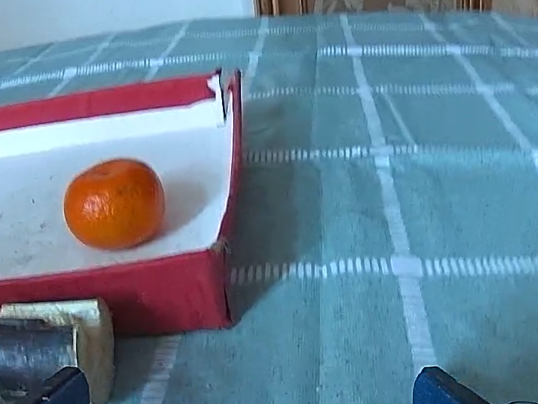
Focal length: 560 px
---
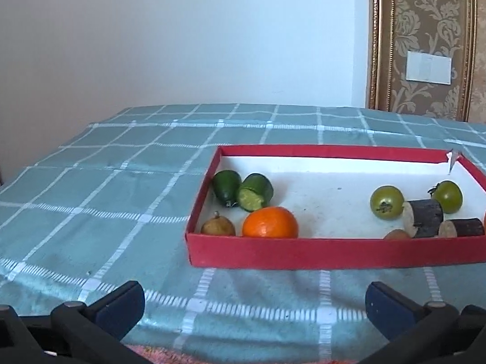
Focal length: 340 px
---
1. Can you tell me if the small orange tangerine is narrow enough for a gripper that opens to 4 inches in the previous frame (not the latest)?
Yes.
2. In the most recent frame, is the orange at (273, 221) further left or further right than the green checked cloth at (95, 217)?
right
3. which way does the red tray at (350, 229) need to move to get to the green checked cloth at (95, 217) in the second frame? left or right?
left
